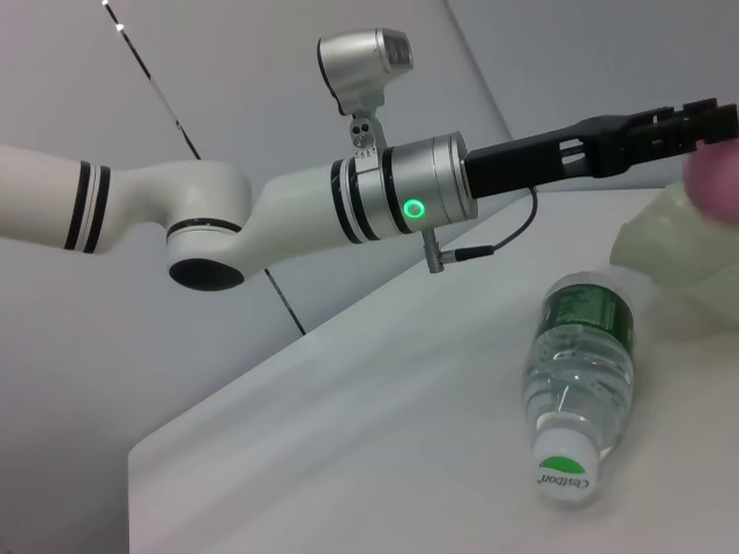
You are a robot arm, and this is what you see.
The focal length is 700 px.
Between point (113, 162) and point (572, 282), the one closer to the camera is point (572, 282).
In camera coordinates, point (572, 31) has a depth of 70.6 centimeters.
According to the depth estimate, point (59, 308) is 75.2 centimeters from the camera.
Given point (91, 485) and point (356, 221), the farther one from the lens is point (91, 485).
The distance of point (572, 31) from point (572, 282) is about 36.1 centimeters.
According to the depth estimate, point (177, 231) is 46.4 centimeters from the camera.
